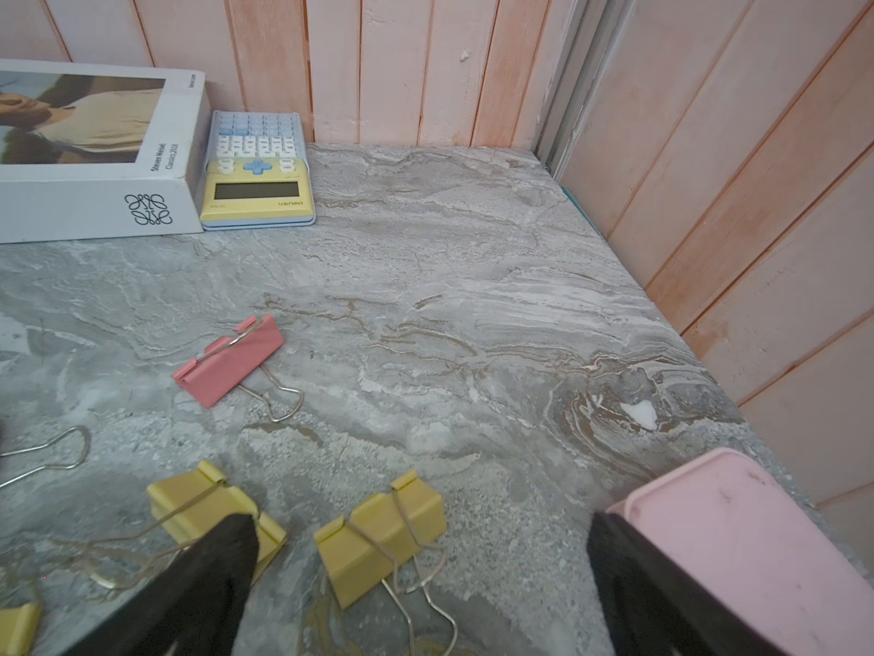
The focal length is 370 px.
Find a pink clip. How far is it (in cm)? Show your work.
Pixel: (231, 367)
Edge pixels: (216, 340), (246, 376)
Apparent size = sqrt((246 - 216)^2 + (376 - 340)^2) = 47 px
Physical size: about 2.3 cm
Distance from the camera = focal length * physical size / apparent size = 370 * 2.3 / 47 = 18.1 cm
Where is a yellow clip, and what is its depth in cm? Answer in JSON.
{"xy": [381, 533], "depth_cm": 14.8}
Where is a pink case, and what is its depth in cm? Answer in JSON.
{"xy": [744, 545], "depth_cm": 15.3}
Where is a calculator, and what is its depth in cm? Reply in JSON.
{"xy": [257, 170], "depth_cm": 29.9}
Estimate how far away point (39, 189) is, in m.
0.220
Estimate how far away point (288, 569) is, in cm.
15.1
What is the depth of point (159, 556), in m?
0.147
